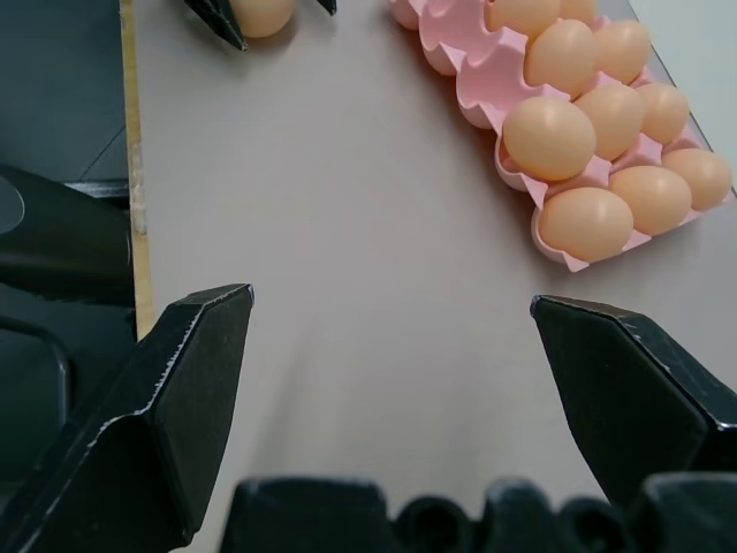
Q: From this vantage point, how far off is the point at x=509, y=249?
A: about 9.8 in
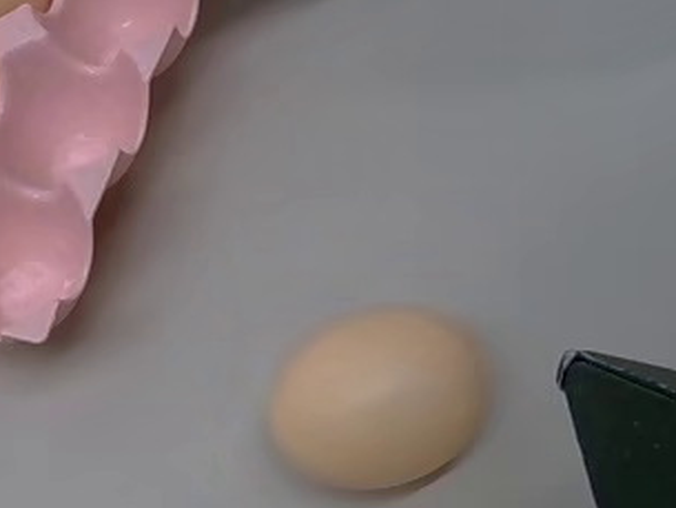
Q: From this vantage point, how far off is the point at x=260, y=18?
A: about 11.4 in
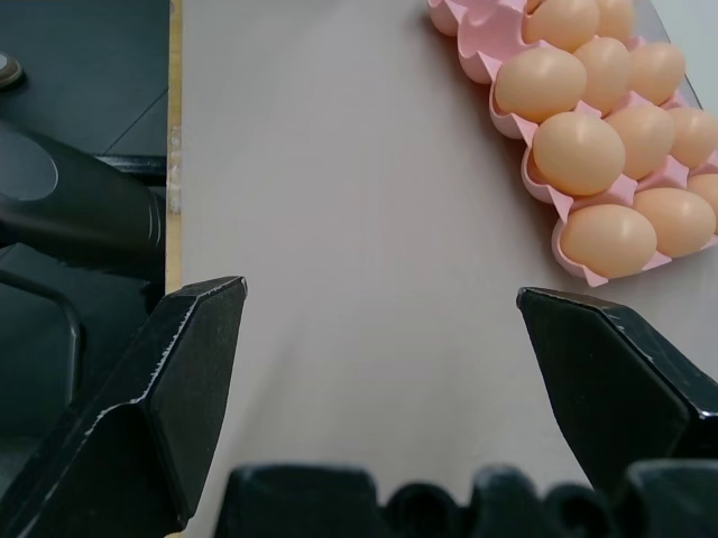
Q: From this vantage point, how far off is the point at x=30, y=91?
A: about 44.5 in
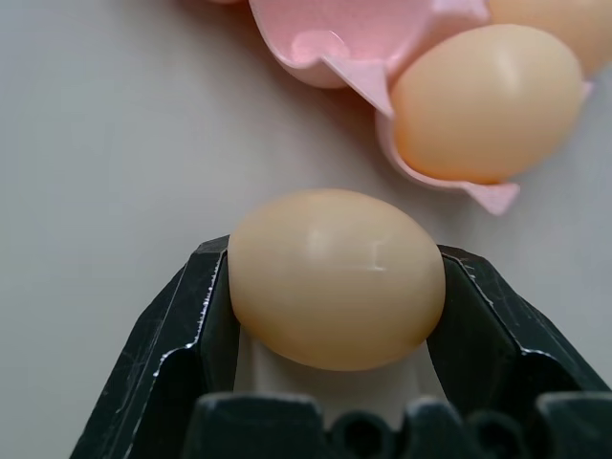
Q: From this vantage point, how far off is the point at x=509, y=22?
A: about 3.9 in
